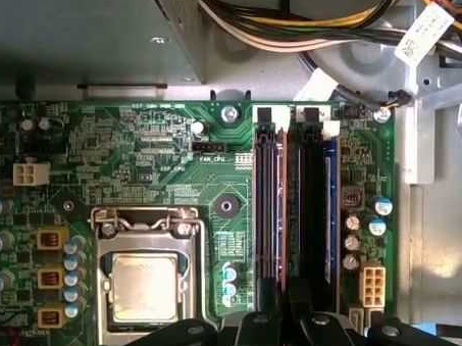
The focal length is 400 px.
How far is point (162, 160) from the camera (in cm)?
19.0
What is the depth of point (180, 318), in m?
0.19
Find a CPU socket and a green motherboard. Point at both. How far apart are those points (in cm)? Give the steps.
CPU socket: at (149, 246), depth: about 18.7 cm
Green motherboard: at (88, 226), depth: about 19.0 cm
Gap across the image: about 3.1 cm
Depth gap = 19.0 - 18.7 = 0.3 cm
Total distance = sqrt(gap across the image^2 + depth gap^2) = sqrt(3.1^2 + 0.3^2) = 3.1 cm
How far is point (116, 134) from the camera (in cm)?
19.0
